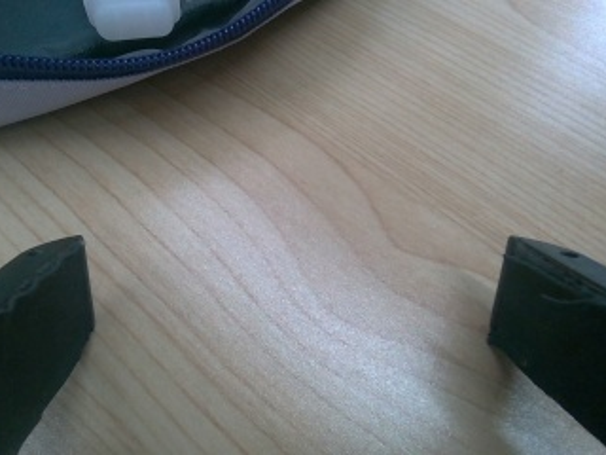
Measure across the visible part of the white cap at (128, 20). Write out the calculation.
Physical span ≈ 2.3 cm
Edges: (89, 20), (177, 20)
Apparent span = 177 − 89 = 88 px
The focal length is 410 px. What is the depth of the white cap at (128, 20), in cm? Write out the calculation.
Depth = focal length × physical span / apparent span = 410 × 2.3 / 88 = 10.7 cm
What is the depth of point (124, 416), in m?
0.087
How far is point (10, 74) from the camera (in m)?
0.094
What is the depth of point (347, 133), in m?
0.121
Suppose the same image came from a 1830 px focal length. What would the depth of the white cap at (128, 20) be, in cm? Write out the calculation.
Depth = focal length × physical span / apparent span = 1830 × 2.3 / 88 = 47.8 cm
